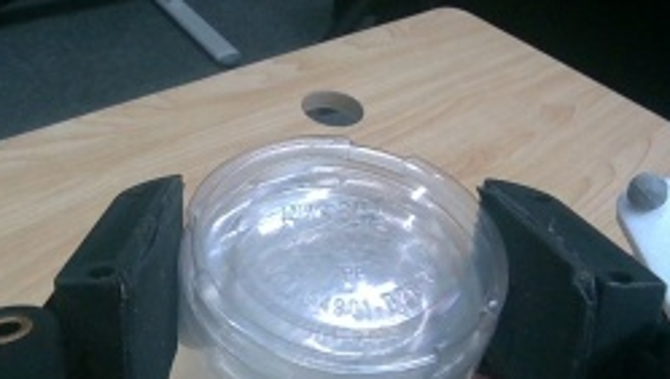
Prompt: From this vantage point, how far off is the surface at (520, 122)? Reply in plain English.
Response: That's 499 mm.

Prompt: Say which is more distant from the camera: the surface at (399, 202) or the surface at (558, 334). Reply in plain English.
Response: My answer is the surface at (399, 202).

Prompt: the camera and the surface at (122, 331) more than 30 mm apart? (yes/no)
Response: Yes

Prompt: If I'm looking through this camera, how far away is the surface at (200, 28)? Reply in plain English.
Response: 1672 mm or so.

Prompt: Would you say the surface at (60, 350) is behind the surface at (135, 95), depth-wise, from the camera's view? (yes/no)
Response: No

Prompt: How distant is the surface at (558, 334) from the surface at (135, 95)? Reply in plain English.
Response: Just about 1471 mm.

